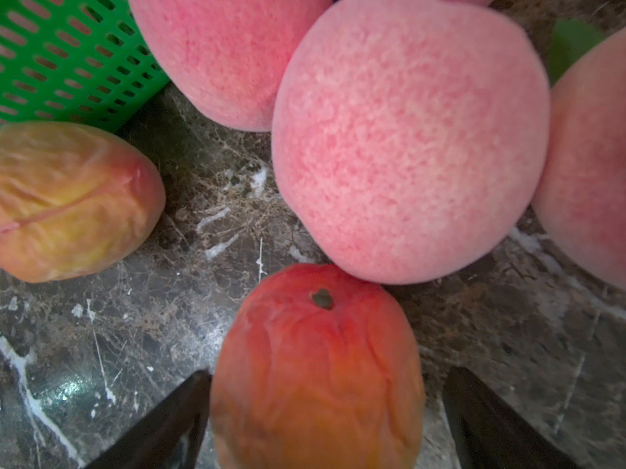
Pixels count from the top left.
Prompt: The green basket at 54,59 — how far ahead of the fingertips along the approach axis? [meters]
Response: Around 0.067 meters.

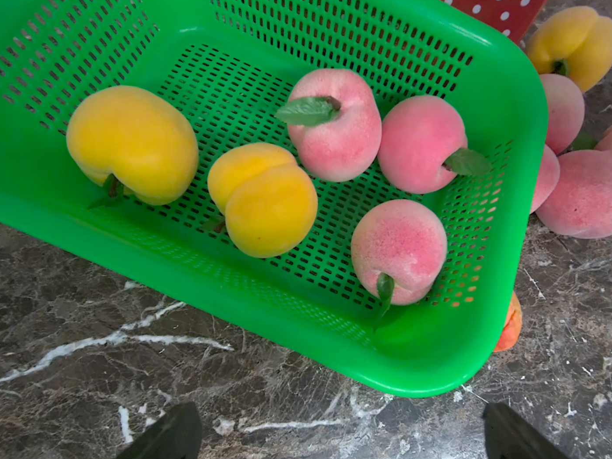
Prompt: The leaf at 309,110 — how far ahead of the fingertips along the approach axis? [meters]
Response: Around 0.175 meters.

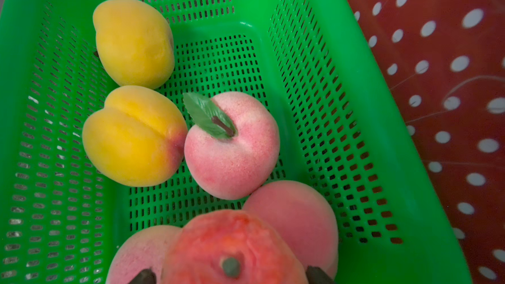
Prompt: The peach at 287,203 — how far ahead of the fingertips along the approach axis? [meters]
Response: Around 0.041 meters.

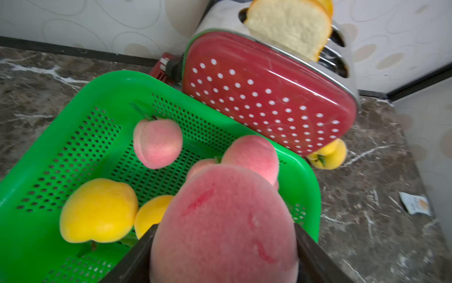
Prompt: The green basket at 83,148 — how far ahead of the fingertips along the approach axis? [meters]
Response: Around 0.128 meters.

